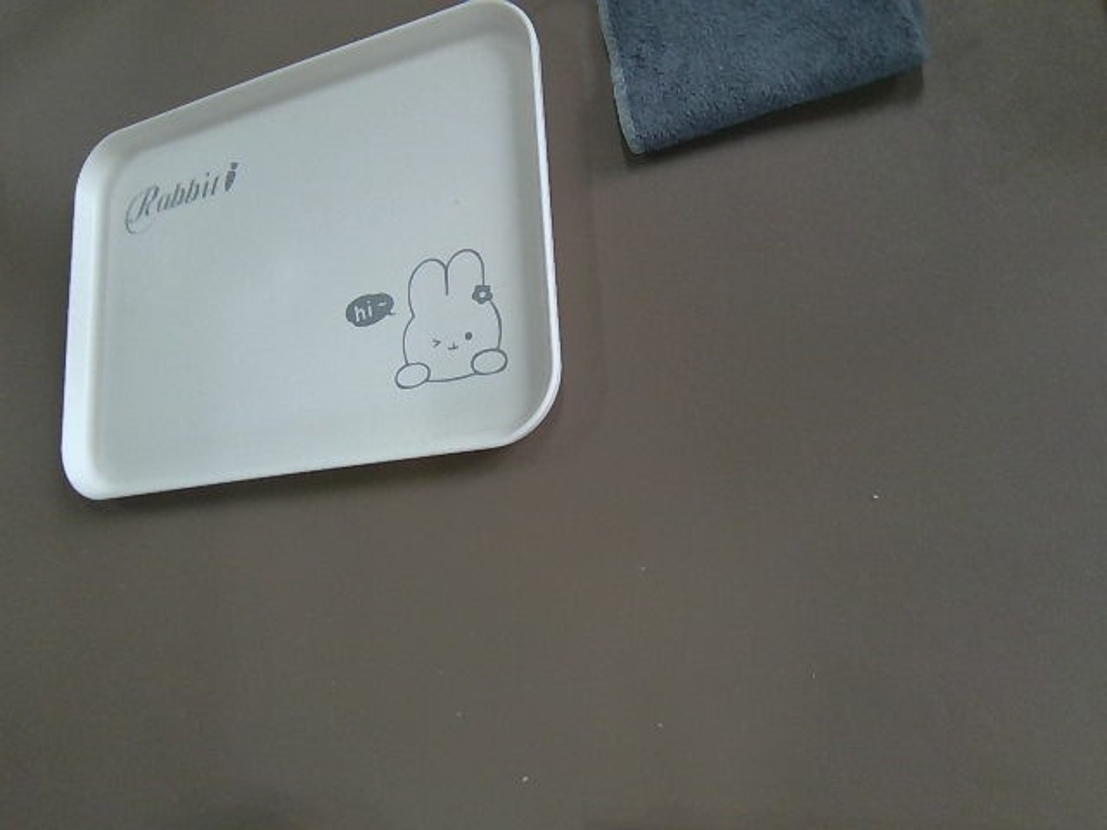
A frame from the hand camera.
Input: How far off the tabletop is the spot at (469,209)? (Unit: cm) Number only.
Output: 0.0
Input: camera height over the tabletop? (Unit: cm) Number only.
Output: 32.1
